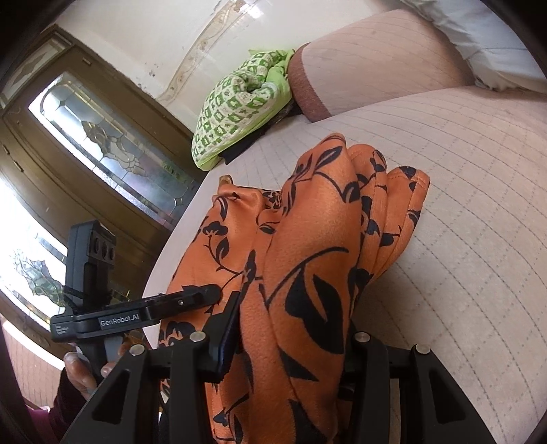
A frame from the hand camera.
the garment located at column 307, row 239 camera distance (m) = 0.080
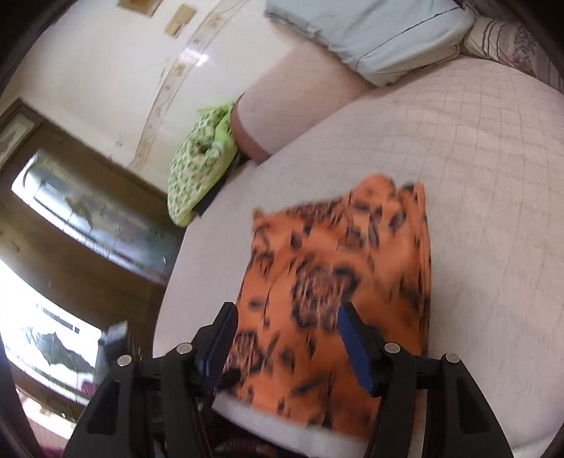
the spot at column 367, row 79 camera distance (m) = 0.343
